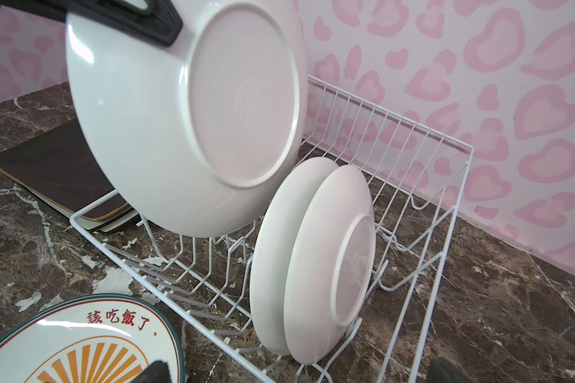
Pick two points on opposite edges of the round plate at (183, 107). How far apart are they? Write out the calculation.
Real span ≈ 15.7 cm
Edges: (79, 120), (305, 101)
Span in pixels = sqrt((305 - 79)^2 + (120 - 101)^2) = 227 px
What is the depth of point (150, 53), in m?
0.13
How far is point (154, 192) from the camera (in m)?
0.16
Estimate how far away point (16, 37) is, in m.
0.54
